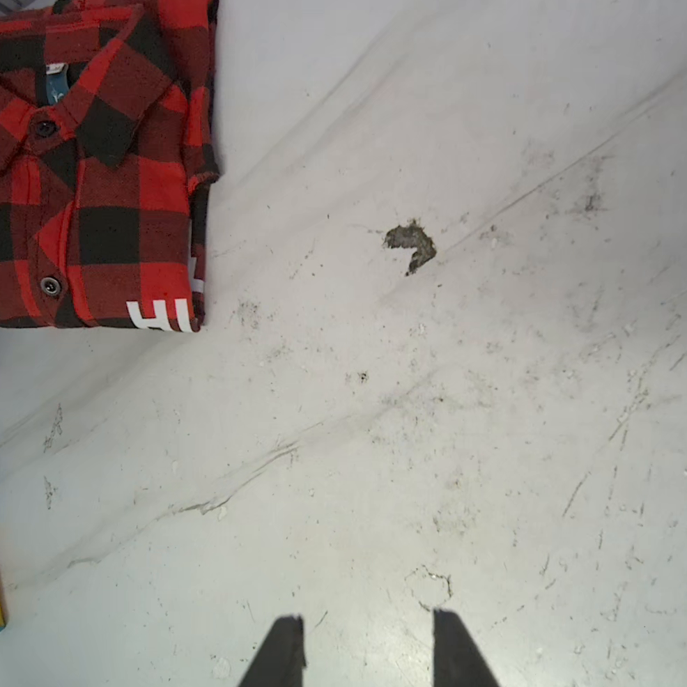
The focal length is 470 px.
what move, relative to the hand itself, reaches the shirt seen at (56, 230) 211 mm to the left, 22 mm up and 277 mm forward.
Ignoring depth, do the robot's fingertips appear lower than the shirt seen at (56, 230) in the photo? Yes.
